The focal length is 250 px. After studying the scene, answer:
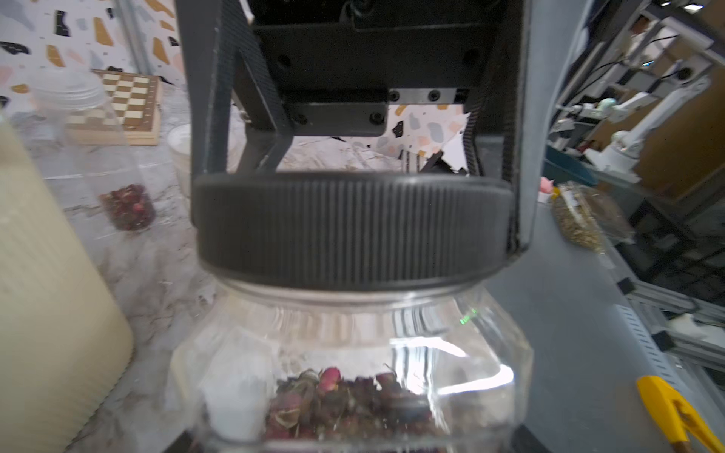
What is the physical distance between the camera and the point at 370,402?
0.197 feet

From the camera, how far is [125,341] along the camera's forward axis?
0.234 meters

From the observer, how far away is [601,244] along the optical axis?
23.06 inches

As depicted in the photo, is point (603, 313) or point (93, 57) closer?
point (603, 313)

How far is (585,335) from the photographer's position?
0.444 metres

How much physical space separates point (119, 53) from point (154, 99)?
21.6 cm

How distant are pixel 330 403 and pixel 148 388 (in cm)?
30.4

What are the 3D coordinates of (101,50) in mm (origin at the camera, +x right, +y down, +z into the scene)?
(-572, -388, 568)

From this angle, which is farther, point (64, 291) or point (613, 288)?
point (613, 288)

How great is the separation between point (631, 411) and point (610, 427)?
5.9 centimetres

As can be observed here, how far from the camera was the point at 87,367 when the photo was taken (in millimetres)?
188

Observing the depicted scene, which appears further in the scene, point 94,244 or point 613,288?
point 613,288

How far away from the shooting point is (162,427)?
24.1 cm

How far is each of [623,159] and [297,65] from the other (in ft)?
3.989

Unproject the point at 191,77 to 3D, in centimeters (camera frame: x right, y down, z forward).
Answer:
(-5.2, -4.6, 8.0)

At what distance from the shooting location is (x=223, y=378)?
0.205 ft

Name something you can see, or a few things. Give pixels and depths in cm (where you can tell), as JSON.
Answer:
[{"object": "white-lidded jar", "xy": [179, 153]}, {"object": "tall jar", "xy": [90, 129], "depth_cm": 25.8}, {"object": "squat jar", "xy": [353, 346]}]

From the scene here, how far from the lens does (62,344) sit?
6.42 inches
